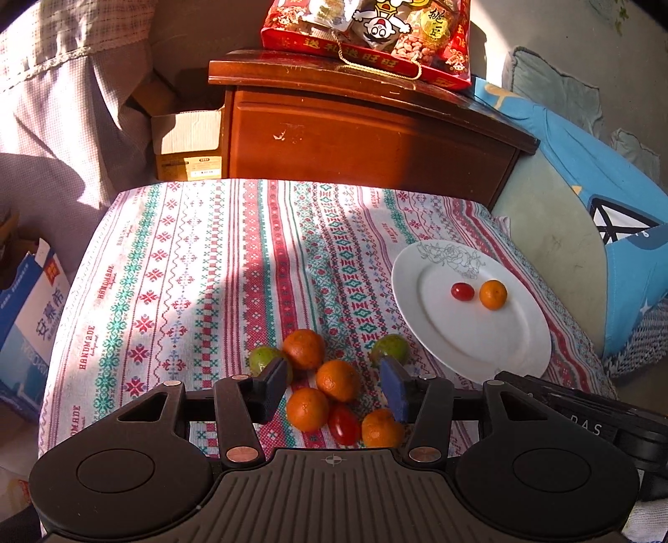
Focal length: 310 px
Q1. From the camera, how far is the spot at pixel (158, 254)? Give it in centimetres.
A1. 27.5

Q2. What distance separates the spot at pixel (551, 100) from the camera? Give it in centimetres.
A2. 50.7

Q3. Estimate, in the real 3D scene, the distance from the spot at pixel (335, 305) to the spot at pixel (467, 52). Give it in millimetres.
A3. 550

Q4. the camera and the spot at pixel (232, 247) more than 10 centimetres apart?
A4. yes

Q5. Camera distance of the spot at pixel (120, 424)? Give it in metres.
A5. 0.061

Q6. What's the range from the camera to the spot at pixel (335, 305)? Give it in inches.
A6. 11.0

